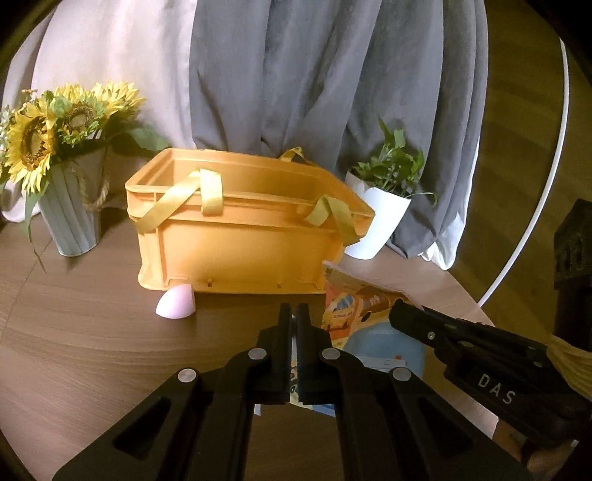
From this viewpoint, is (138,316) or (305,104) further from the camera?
(305,104)

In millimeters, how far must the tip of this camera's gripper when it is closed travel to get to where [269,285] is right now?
173

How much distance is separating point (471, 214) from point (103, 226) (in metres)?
0.833

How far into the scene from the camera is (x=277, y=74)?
0.315 meters

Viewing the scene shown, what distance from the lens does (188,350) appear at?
8.13 inches

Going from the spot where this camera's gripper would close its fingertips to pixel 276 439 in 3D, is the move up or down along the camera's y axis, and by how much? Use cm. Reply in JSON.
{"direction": "down", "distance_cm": 13.6}

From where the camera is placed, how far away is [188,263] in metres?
0.250

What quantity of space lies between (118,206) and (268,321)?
39.8 cm

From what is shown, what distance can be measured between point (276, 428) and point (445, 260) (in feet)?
1.911

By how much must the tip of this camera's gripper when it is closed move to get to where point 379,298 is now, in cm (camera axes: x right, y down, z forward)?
(6.0, -0.1, 1.9)

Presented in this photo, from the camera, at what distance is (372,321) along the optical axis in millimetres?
152

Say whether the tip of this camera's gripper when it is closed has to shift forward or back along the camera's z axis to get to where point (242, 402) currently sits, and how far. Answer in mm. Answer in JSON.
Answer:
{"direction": "back", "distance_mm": 77}

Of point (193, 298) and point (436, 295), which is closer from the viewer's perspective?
point (193, 298)

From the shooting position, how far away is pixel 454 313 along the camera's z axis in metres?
0.380

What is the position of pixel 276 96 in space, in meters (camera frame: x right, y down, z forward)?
(-0.032, -0.287, 0.349)

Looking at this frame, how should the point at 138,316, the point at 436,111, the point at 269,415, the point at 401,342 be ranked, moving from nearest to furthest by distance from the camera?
the point at 401,342
the point at 269,415
the point at 138,316
the point at 436,111

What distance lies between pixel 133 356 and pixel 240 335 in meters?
0.127

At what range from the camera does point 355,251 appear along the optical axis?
0.441 m

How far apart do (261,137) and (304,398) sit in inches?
17.45

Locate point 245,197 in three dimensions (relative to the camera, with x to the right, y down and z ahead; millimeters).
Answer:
(-45, -51, 207)

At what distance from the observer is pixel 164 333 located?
8.33 inches

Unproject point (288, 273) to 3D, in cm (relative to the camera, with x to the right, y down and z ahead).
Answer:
(-0.6, 2.9, 30.0)

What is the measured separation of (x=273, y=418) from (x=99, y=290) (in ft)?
0.871

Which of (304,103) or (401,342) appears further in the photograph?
(304,103)

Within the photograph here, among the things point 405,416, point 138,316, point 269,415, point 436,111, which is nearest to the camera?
point 405,416

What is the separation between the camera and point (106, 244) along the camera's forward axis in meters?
0.286

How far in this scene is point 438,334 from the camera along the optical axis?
107 mm
